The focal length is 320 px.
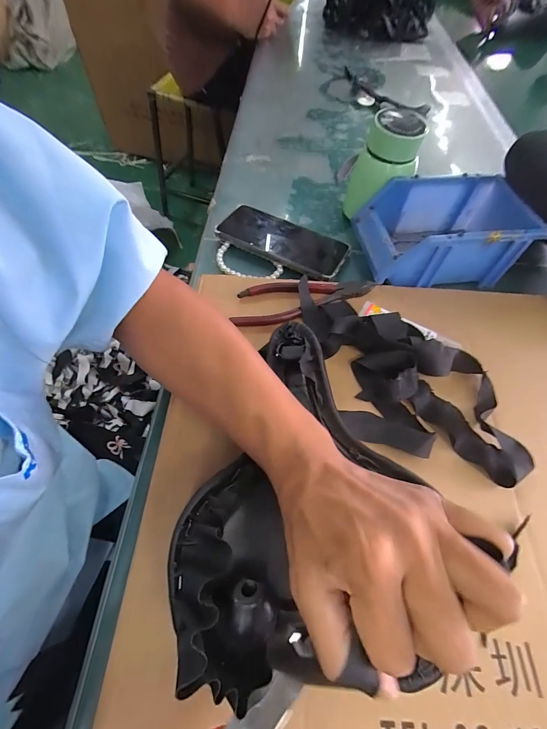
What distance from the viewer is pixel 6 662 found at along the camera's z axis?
23.2cm

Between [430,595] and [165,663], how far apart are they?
18.0 centimetres

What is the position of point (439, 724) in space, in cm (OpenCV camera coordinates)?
(10.0, 21.8, 19.1)

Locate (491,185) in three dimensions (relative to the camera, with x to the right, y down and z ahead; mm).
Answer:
(277, -228, 402)

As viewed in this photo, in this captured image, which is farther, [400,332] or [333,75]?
[333,75]

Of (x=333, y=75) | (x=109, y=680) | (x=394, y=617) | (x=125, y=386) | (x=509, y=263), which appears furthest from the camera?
(x=125, y=386)

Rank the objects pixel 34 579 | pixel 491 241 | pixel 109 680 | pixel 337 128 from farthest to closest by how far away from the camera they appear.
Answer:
pixel 337 128
pixel 491 241
pixel 34 579
pixel 109 680

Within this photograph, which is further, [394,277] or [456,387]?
[394,277]

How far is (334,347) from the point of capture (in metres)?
0.313

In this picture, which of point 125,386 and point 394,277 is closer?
point 394,277

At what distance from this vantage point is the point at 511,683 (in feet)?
0.663

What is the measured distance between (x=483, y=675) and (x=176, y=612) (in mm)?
200

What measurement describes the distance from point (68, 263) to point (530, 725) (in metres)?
0.386

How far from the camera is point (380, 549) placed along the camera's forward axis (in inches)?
5.10

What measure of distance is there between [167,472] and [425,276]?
34.2 centimetres

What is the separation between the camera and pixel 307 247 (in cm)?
39.5

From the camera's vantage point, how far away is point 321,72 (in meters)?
0.828

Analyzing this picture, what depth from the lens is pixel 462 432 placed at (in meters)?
0.282

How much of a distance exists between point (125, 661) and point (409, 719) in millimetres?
179

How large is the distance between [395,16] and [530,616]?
143.6 centimetres

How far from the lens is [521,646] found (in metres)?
0.211

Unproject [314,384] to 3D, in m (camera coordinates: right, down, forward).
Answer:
(0.033, 0.016, 0.258)

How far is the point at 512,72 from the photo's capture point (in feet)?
3.880
